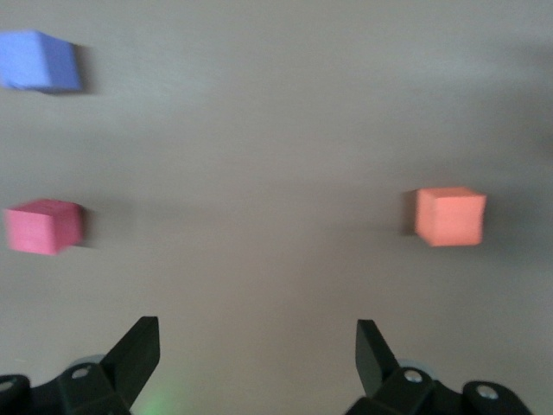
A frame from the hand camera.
- Forward distance along the tool axis, fingertips to the foam cube at (450, 212)? Use a full sentence.
- The axial distance from the jaws to the foam cube at (450, 212) is 25.2 cm.
- How far to the left or right of where the gripper is pointing is the red-pink cube at (43, 226)? Use a full sentence.
- The left/right displacement of the red-pink cube at (43, 226) relative to the tool tip is 30.7 cm left.
- Aligning with the foam cube at (450, 212). Lateral correction? Vertical correction? Use a full sentence.
- The alignment correction needed for the foam cube at (450, 212) in the tool frame is 22.1 cm right and 3.9 cm up.
- how far till the fingertips are even with the red-pink cube at (43, 226)
Use a full sentence.
- Measured along the approach axis, the fingertips are short of the red-pink cube at (43, 226) by 28.4 cm.
